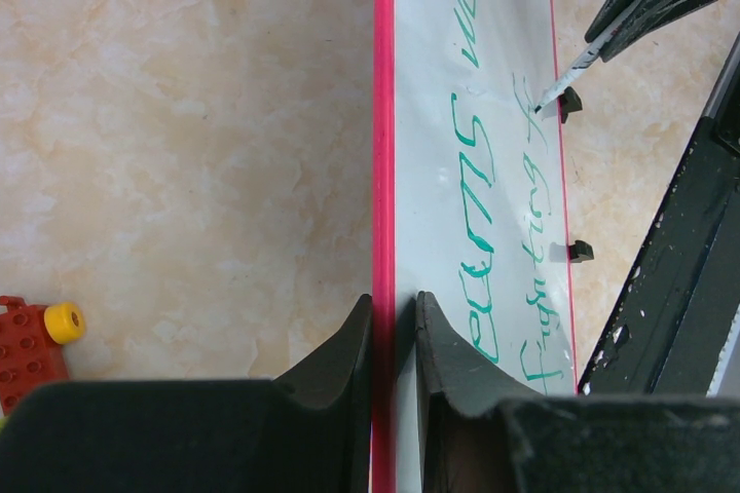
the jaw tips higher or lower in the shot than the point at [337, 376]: higher
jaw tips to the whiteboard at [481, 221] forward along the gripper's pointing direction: 6.1 cm
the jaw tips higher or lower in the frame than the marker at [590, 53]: lower
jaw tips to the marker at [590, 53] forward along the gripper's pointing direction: 20.4 cm
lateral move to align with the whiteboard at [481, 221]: 3.9 cm right
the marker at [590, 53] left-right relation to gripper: right
